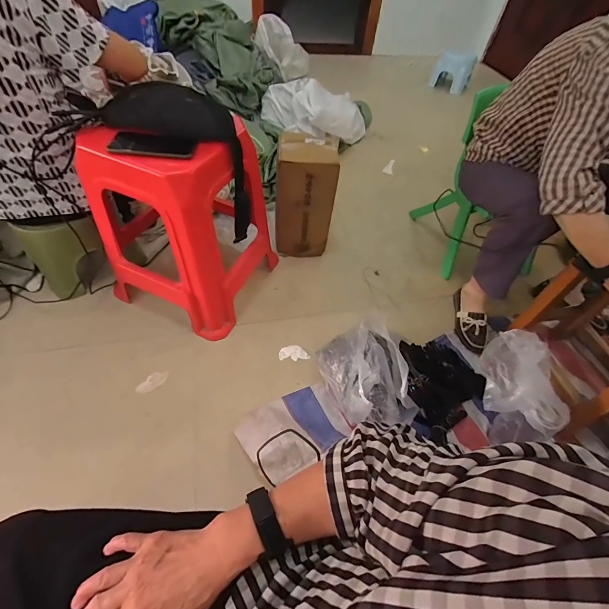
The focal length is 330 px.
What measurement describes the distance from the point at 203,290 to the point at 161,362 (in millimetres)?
260

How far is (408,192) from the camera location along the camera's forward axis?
1872mm

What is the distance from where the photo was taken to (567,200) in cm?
62.4

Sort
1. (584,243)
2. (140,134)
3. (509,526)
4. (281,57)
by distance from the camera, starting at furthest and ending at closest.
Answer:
(281,57), (140,134), (584,243), (509,526)

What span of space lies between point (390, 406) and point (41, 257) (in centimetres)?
110.7

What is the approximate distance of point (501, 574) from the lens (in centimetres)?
16.6

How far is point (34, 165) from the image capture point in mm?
753

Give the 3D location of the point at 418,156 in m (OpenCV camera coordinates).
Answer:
(0.623, -0.810, 1.801)

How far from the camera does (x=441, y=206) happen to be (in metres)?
1.185

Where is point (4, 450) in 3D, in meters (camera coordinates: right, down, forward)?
(-0.715, 0.348, 0.784)

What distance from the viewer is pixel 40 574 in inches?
13.64

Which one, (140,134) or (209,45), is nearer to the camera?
(140,134)

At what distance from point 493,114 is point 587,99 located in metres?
0.325

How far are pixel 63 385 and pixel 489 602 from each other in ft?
3.393

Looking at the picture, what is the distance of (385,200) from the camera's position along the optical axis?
1.901m

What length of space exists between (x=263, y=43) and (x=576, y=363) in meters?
2.413

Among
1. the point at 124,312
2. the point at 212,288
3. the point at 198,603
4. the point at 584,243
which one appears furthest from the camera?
the point at 124,312

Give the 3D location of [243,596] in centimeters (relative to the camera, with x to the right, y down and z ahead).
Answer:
(-6.0, 28.8, 32.4)

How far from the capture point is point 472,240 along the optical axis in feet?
4.471

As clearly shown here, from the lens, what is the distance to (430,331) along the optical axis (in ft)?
3.564

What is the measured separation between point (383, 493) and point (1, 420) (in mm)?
979

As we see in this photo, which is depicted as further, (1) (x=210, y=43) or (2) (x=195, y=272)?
(1) (x=210, y=43)

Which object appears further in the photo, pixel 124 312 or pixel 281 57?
pixel 281 57
